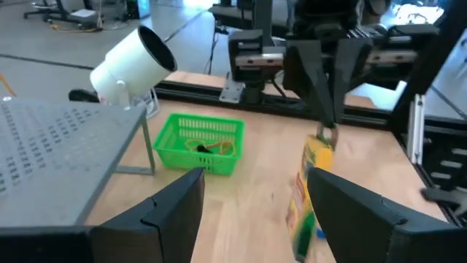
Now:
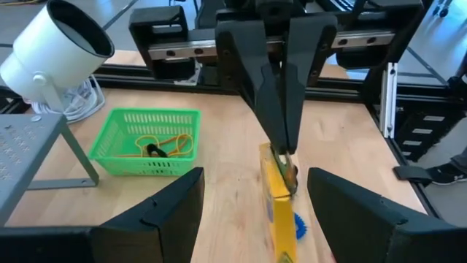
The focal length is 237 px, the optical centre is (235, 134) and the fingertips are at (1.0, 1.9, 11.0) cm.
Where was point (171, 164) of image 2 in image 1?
[219, 162]
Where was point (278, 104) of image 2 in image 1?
[328, 94]
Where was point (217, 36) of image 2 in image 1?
[288, 48]
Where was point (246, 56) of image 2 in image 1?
[307, 63]
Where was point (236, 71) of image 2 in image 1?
[297, 74]
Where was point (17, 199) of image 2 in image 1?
[109, 175]
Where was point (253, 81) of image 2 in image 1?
[311, 78]
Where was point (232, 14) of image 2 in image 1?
[296, 37]
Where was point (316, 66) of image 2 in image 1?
[355, 74]
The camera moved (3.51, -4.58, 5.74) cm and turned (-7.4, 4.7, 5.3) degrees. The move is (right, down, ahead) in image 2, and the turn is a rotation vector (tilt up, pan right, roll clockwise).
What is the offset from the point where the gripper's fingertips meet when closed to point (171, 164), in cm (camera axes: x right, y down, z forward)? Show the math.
Same point in image 1: (219, 162)
Lens distortion: small
Corrected for the turn = (219, 162) rotated by (7.4, -4.7, -5.3) degrees = (201, 134)
Parallax in x = 201 - 171 = 30 px
Pixels from centre = 201 - 235 = -34 px
Depth = (focal length * move right - pixels from centre * move ahead) / parallax = (237 * 3.51 - (-34) * 5.74) / 30 = (831.87 - (-195.16)) / 30 = 1027.03 / 30 = 34.2 cm
Right of the camera ~ -9.3 cm
Down from the camera ~ 4.5 cm
Offset = (right, down, depth) - fingertips = (-9.3, 4.5, 34.2) - (1.0, 1.9, 11.0) = (-10.3, 2.6, 23.2) cm
Would the fingertips close on that exact spot? no
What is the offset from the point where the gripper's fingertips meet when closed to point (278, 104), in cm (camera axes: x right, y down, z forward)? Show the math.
Same point in image 1: (328, 94)
Lens distortion: small
Corrected for the turn = (328, 94) rotated by (7.4, -4.7, -5.3) degrees = (303, 56)
Parallax in y = 56 - 104 = -48 px
Pixels from centre = 56 - 134 = -78 px
Depth = (focal length * move down - pixels from centre * move ahead) / parallax = (237 * (-4.58) - (-78) * 5.74) / (-48) = (-1085.46 - (-447.72)) / (-48) = -637.74 / (-48) = 13.3 cm
Right of the camera = (x - centre x) * depth / focal length = (278 - 235) * 13.3 / 237 = 2.4 cm
Down from the camera = (y - centre y) * depth / focal length = (104 - 134) * 13.3 / 237 = -1.7 cm
Offset = (right, down, depth) - fingertips = (2.4, -1.7, 13.3) - (1.0, 1.9, 11.0) = (1.4, -3.6, 2.3) cm
Would the fingertips close on that exact spot? no
